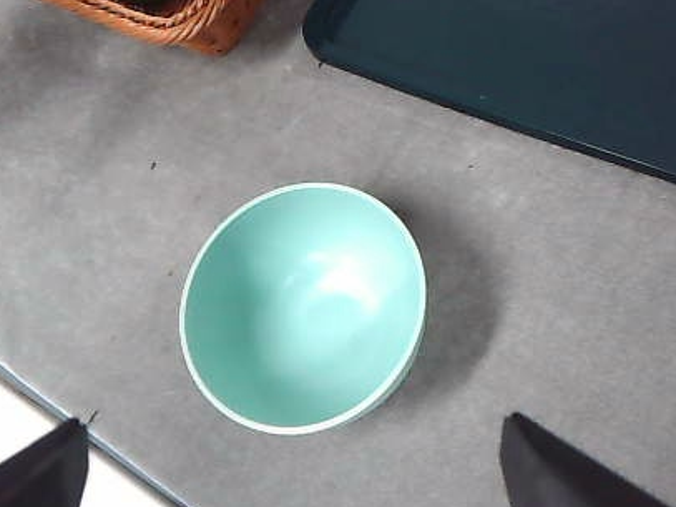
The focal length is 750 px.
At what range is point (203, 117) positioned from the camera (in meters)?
0.470

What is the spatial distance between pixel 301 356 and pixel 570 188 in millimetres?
159

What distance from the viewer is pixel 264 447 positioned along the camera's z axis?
38.0 centimetres

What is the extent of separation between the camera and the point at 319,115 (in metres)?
0.443

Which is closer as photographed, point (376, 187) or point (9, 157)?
point (376, 187)

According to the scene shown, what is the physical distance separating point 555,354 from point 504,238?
0.209ft

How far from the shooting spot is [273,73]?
1.527 ft

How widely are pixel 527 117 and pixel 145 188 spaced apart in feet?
0.757

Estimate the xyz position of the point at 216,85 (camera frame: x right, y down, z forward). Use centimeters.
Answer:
(-7.8, -10.7, 47.6)

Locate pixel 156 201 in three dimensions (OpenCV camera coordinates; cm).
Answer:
(-11.2, -3.2, 45.7)

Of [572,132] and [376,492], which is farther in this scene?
[572,132]

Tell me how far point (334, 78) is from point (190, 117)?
97 mm

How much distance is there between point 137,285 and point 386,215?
0.567 ft

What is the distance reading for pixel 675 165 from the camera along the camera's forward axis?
1.191 feet

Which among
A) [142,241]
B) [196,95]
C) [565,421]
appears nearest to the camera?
[565,421]

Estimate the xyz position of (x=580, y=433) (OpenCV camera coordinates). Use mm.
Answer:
(106, 79, 337)

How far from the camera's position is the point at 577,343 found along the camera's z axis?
35.2 centimetres

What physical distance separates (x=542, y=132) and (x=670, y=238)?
8.1cm

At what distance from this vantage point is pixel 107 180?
1.562 ft

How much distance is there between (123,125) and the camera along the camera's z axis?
488mm

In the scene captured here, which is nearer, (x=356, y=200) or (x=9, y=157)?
(x=356, y=200)

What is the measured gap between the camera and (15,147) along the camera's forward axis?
512mm

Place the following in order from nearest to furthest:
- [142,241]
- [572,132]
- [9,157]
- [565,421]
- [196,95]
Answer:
1. [565,421]
2. [572,132]
3. [142,241]
4. [196,95]
5. [9,157]
